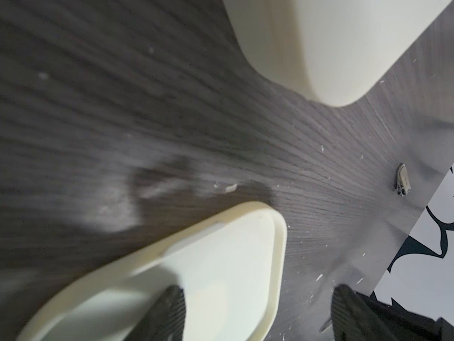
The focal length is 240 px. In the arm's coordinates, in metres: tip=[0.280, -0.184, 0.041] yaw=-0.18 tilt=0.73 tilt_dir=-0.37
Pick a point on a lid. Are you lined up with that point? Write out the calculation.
Lid: pixel (221, 258)
Going straight down, the gripper lands at: (223, 265)
Gap right in the image: about 0.000 m
Gap up in the image: about 0.004 m
Image right, in the arm's axes = (cos(yaw), sin(yaw)) = (cos(-0.18), sin(-0.18)) = (0.984, -0.179)
Image up, in the arm's axes = (-sin(yaw), cos(yaw)) = (0.179, 0.984)
Move = gap right * image right + gap up * image up = 0.000 * (0.984, -0.179) + 0.004 * (0.179, 0.984) = (0.001, 0.004) m
Target = tip + move = (0.280, -0.184) + (0.001, 0.004) = (0.281, -0.180) m
Length of the move = sqrt(0.001^2 + 0.004^2) = 0.004 m
Lined up (within 0.02 m)? 0.004 < 0.02, so yes
